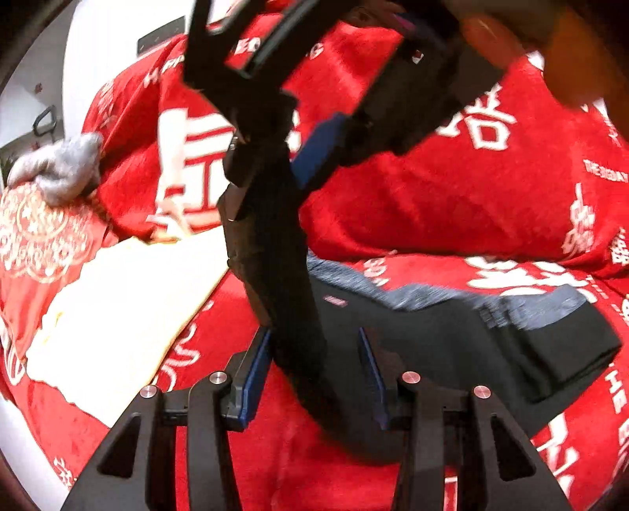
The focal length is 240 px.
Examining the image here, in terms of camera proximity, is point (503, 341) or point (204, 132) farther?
point (204, 132)

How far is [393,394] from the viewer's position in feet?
0.229

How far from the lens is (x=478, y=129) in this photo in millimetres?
320

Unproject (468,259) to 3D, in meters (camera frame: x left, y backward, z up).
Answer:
(-0.298, -0.408, 0.016)

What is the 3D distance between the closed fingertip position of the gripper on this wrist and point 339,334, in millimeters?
121

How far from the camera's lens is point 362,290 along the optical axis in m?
0.291

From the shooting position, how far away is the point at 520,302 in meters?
0.225

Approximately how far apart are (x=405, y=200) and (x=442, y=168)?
9.1 cm

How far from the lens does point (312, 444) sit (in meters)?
0.160

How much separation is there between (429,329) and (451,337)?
0.026m

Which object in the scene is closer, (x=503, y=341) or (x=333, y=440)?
(x=333, y=440)

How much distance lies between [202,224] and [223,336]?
0.844ft

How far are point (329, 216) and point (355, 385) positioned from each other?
30.1 cm

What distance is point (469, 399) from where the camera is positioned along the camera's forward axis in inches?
2.41

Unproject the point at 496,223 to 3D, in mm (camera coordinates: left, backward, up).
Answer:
(-342, -361, 84)

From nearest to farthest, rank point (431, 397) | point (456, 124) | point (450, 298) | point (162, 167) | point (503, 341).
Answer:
point (431, 397) → point (503, 341) → point (450, 298) → point (456, 124) → point (162, 167)

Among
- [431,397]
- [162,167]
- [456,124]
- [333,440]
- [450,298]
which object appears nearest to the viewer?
[431,397]

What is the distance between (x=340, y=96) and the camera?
36.3 cm

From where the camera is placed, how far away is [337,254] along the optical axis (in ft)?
1.447

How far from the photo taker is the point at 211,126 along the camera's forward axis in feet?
1.240

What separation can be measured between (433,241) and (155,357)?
0.463 metres

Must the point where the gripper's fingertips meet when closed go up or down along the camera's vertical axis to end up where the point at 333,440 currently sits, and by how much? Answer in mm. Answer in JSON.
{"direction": "down", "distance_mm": 104}

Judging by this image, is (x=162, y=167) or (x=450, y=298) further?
(x=162, y=167)

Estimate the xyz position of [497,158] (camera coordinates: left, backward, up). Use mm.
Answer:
(-338, -326, 205)

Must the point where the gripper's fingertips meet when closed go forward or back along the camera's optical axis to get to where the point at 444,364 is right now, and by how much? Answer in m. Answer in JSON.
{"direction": "forward", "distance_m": 0.063}

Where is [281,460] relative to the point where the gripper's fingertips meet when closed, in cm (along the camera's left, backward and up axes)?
(2.9, -2.2, -12.5)

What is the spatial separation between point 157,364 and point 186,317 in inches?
3.06
